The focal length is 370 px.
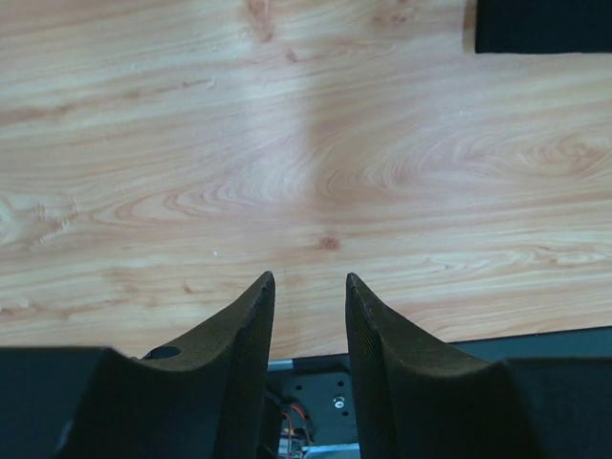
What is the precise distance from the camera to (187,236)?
30.4cm

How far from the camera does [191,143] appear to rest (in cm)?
27.3

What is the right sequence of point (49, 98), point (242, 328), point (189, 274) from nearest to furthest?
point (242, 328), point (49, 98), point (189, 274)

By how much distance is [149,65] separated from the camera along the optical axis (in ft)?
0.827

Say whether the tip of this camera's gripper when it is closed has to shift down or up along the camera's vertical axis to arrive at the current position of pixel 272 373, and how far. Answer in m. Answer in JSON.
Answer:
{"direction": "down", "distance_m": 0.114}

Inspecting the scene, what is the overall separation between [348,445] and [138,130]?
0.369m

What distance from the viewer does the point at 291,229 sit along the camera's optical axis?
30.0 centimetres

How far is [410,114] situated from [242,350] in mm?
229

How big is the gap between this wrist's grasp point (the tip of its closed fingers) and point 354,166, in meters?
0.149

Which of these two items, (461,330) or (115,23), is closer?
(115,23)

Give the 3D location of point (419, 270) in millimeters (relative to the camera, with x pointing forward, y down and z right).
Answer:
(312, 32, 89)

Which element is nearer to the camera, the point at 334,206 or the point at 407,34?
the point at 407,34

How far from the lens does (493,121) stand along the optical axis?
0.858ft

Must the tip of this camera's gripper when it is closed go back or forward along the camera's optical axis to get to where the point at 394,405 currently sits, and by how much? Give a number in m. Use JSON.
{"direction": "back", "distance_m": 0.089}

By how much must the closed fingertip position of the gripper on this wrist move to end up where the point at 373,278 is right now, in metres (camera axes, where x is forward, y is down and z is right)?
(0.167, 0.019, 0.053)

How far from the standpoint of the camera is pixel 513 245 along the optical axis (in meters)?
0.300

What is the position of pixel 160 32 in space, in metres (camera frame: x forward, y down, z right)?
(0.244, -0.132, -0.101)

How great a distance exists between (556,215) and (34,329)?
0.469 metres

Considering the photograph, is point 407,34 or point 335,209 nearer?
point 407,34

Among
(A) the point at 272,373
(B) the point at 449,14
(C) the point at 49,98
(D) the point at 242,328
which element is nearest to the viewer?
(D) the point at 242,328

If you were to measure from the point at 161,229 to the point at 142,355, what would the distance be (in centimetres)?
14.0

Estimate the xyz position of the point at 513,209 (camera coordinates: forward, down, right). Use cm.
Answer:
(28.8, -1.7, 15.6)

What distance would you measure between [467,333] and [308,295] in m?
0.149

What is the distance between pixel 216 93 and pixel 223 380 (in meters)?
0.238

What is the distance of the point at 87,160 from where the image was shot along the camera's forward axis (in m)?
0.280

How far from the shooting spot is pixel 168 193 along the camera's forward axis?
0.290m

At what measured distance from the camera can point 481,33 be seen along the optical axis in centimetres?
23.7
